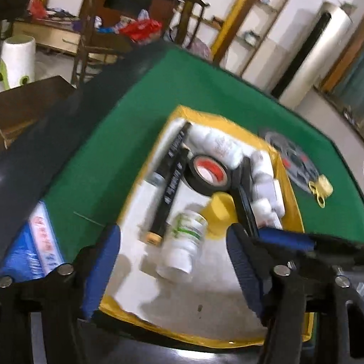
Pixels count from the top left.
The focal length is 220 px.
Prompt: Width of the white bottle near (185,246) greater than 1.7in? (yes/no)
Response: no

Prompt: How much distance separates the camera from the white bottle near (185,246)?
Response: 162mm from the camera.

